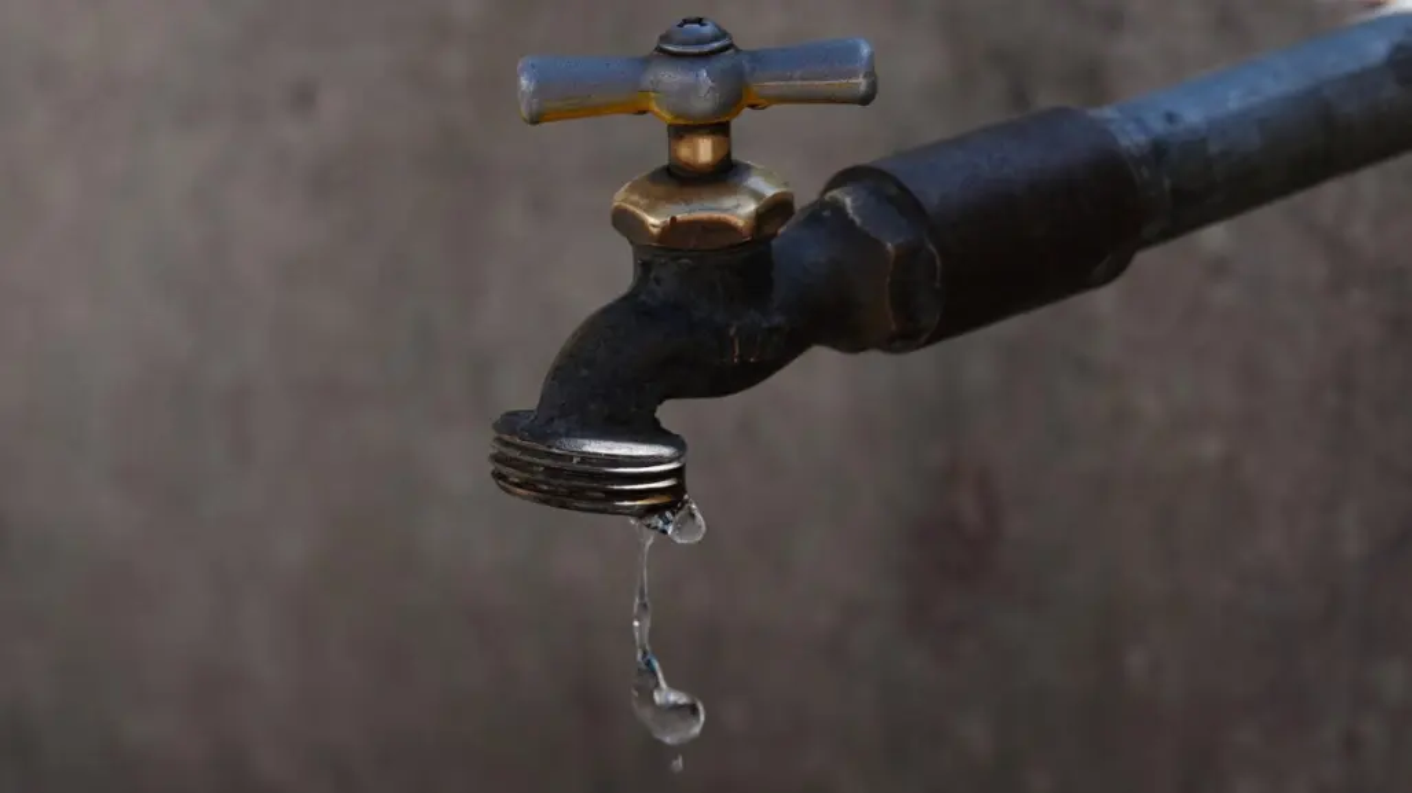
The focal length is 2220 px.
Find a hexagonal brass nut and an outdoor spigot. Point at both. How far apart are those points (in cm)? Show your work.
Hexagonal brass nut: pixel (701, 209), depth ~ 29.8 cm
Outdoor spigot: pixel (674, 263), depth ~ 30.3 cm
Offset across the image ~ 0.8 cm
Depth offset = 30.3 - 29.8 = 0.5 cm
Distance = sqrt(offset across the image**2 + depth offset**2) = sqrt(0.8**2 + 0.5**2) = 0.9 cm
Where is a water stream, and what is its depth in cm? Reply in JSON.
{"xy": [646, 671], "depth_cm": 36.4}
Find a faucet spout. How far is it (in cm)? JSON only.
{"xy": [646, 371], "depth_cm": 29.9}
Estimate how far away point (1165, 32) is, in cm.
48.4
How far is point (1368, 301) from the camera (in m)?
0.492
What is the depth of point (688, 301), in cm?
30.4
